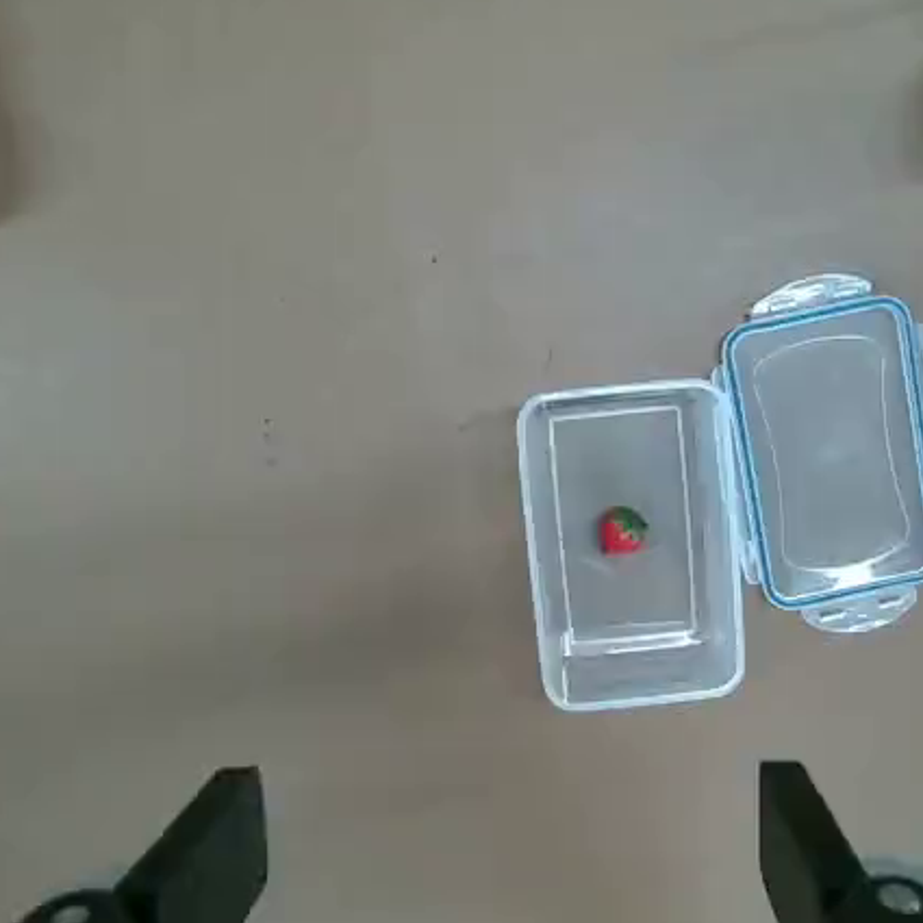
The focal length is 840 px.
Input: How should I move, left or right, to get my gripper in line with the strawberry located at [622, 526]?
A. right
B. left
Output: A.
